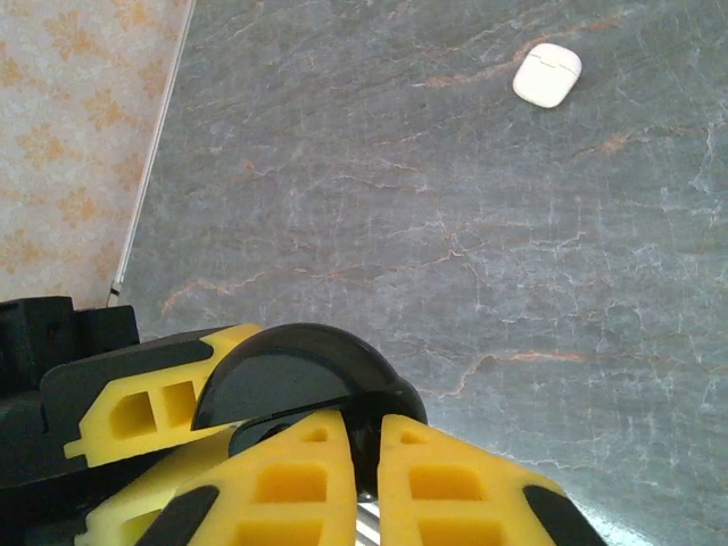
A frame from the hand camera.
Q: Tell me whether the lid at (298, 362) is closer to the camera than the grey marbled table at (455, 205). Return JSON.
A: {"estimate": true}
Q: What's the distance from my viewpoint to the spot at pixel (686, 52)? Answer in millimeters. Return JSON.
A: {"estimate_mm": 325}
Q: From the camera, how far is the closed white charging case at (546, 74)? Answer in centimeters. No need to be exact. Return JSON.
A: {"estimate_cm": 35}
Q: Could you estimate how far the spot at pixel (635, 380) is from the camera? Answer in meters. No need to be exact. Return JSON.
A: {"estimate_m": 0.32}
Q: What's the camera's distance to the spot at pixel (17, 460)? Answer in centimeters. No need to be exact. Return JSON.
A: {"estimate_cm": 11}
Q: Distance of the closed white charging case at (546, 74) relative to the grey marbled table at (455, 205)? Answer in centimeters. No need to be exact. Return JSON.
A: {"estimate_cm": 13}
